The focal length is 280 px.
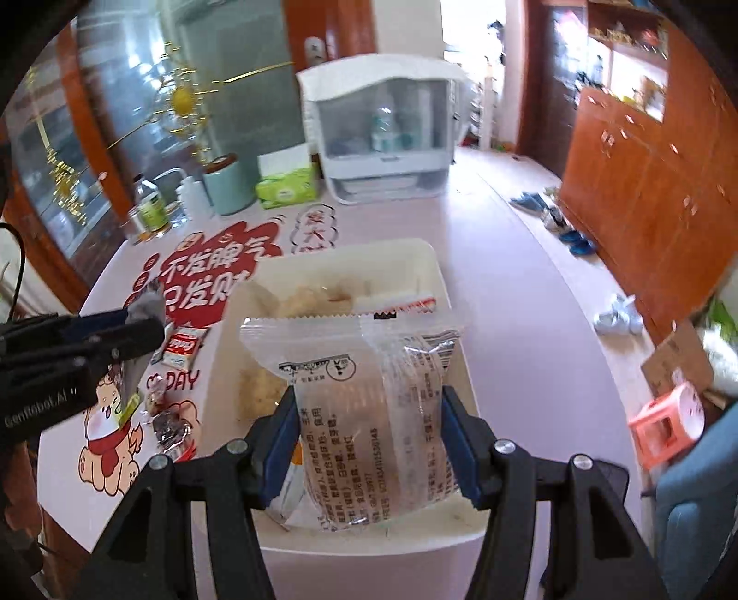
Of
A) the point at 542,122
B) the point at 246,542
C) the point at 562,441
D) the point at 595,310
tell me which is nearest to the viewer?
the point at 246,542

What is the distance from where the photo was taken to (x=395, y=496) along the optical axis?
0.339 ft

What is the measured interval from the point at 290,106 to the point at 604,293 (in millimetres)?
1736

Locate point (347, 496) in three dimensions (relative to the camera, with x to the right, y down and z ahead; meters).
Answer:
(-0.010, 0.076, 0.103)

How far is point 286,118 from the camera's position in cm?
54.2

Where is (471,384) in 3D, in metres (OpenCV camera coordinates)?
(0.081, 0.053, 0.211)

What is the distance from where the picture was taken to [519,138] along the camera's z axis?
2238 millimetres

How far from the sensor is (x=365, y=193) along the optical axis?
53.1cm

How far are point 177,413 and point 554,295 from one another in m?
0.574

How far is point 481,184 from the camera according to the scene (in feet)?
1.884

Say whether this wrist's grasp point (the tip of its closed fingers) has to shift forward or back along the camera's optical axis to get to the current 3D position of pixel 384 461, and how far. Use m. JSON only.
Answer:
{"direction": "back", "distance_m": 0.030}

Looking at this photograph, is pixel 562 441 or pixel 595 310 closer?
pixel 562 441

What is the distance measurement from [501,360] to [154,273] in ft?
2.315

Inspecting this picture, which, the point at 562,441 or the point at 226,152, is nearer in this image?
the point at 562,441

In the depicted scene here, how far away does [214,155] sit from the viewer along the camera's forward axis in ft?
1.885

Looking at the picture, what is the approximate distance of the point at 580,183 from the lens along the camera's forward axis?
1.348 meters

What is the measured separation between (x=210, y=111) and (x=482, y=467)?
80.8cm

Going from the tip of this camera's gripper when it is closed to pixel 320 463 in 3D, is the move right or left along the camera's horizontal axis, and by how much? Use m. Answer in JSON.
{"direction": "left", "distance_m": 0.021}

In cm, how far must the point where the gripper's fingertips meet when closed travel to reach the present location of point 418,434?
3.5

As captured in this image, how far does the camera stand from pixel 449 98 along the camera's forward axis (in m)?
0.374

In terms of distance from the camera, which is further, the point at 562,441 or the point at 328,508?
the point at 562,441

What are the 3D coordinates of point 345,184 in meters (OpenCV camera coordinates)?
(-0.048, -0.260, 0.508)

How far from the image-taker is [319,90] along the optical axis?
0.339m

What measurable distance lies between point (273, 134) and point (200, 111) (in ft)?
0.700

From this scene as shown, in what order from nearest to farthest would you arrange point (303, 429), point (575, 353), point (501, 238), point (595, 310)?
point (303, 429) → point (575, 353) → point (501, 238) → point (595, 310)

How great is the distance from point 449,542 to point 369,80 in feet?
1.889

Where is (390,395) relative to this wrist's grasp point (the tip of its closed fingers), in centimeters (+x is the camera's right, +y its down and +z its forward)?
(0.6, -0.8, -2.8)
